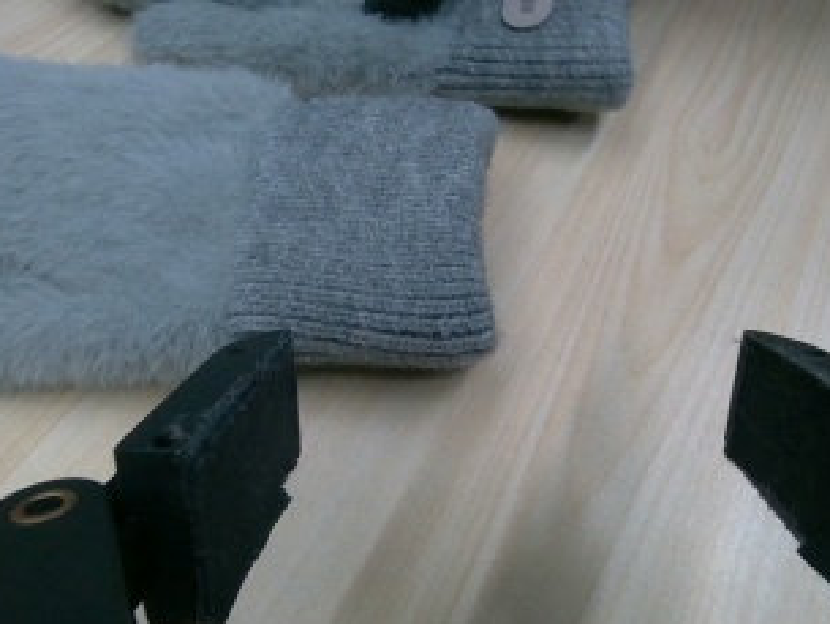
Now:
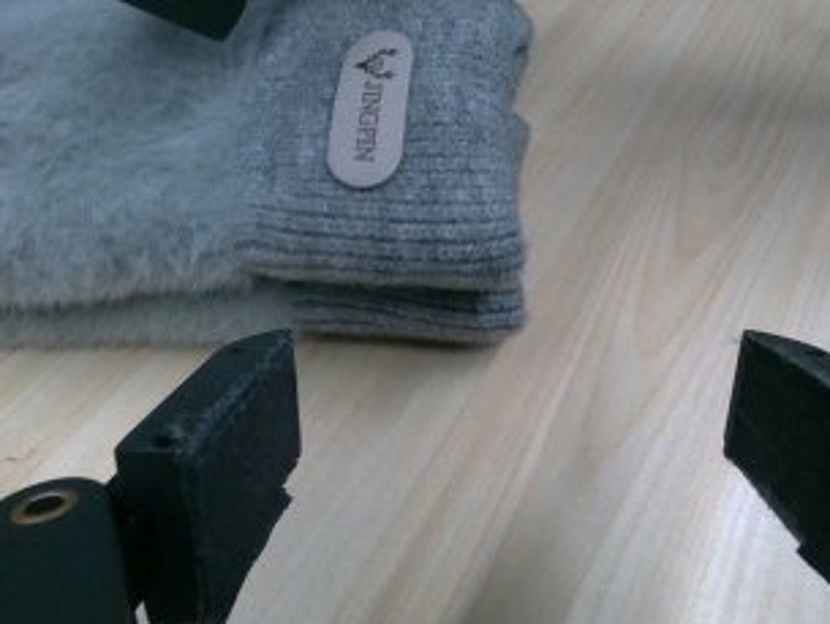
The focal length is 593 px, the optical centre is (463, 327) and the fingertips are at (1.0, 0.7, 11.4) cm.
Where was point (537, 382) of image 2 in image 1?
[516, 407]
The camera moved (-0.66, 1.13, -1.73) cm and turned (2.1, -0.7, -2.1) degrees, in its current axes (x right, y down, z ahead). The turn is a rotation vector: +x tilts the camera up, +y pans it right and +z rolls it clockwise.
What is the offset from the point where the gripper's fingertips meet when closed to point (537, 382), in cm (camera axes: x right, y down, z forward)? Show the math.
Same point in image 1: (516, 407)
Lens distortion: small
Without the rotation = (516, 407) rotated by (-2.1, 0.7, 2.1) degrees = (520, 431)
Parallax in y = 431 - 382 = 49 px
Pixels from centre = 431 - 327 = 104 px
Depth = (focal length * move down - pixels from centre * move ahead) / parallax = (593 * 1.13 - 104 * (-1.73)) / 49 = (670.09 - (-179.92)) / 49 = 850.01 / 49 = 17.3 cm
Right of the camera = (x - centre x) * depth / focal length = (537 - 463) * 17.3 / 593 = 2.2 cm
Down from the camera = (y - centre y) * depth / focal length = (382 - 327) * 17.3 / 593 = 1.6 cm
From the fingertips = (right, down, depth) - fingertips = (2.2, 1.6, 17.3) - (1.0, 0.7, 11.4) = (1.2, 0.9, 5.9) cm
Between the fingers? no
